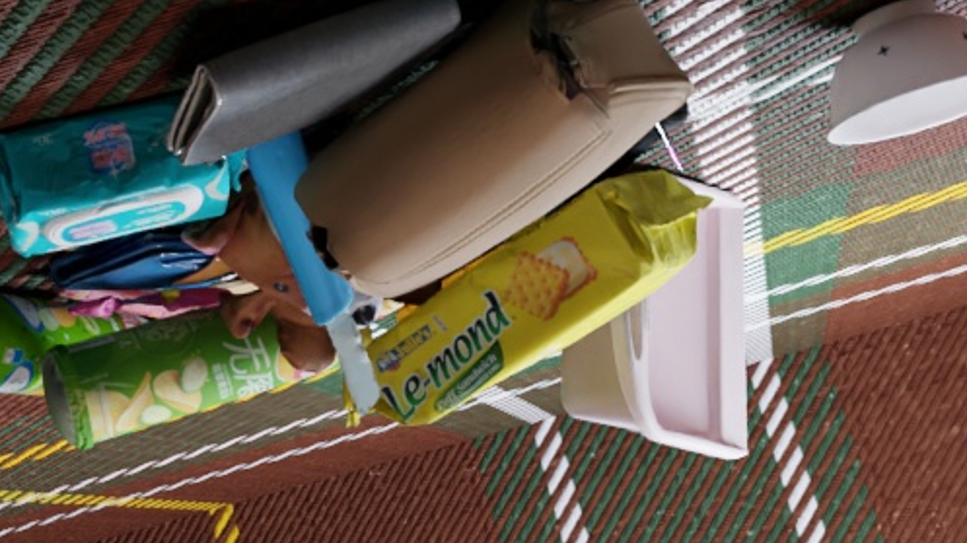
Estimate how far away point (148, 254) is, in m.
1.163
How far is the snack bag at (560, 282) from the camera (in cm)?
114.6
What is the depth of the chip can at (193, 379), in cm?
120.0
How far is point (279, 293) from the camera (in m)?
1.019
